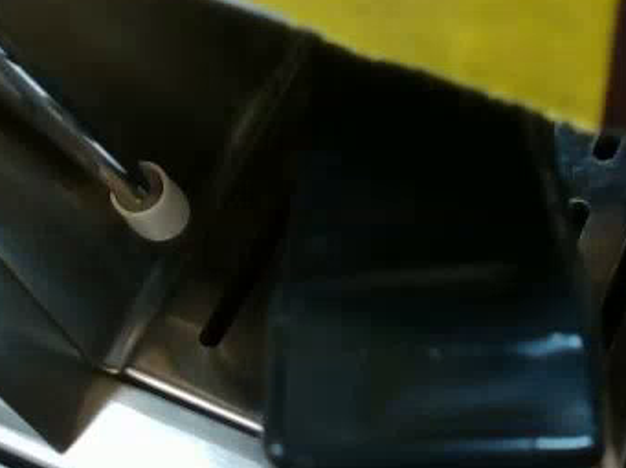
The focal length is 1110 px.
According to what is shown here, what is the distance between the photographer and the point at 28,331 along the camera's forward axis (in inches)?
8.75

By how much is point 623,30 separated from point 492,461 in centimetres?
3.5

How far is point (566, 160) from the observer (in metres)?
0.260

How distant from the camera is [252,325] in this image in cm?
24.8

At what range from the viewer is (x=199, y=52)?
0.785 feet

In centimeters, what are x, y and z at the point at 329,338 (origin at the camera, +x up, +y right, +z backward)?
(-0.8, 0.1, -8.2)

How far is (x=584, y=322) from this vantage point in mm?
84

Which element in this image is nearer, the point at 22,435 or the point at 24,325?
the point at 24,325

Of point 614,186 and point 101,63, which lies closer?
point 101,63

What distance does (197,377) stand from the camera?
0.800 feet

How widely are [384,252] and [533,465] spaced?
0.064 ft

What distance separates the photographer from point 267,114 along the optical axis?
0.273m

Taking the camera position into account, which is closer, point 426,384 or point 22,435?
point 426,384

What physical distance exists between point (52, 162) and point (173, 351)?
2.23 inches

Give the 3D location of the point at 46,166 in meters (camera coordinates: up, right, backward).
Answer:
(0.012, -0.048, -0.209)

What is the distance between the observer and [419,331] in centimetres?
8.2

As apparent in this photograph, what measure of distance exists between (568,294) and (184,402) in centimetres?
16.8
